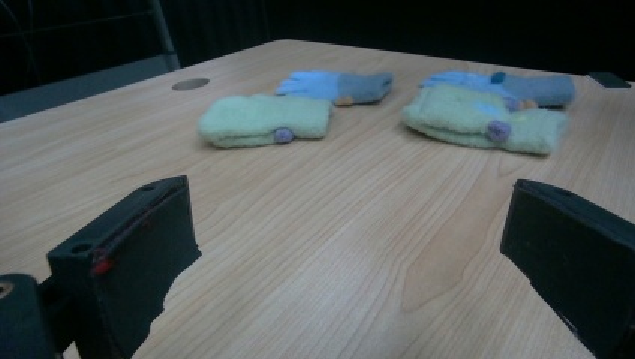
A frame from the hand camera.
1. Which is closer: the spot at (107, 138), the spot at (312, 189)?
spot at (312, 189)
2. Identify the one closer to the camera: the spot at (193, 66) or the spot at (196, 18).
spot at (193, 66)
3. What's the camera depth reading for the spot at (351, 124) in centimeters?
29.8
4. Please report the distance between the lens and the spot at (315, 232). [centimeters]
18.6
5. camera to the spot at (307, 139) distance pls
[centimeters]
28.1
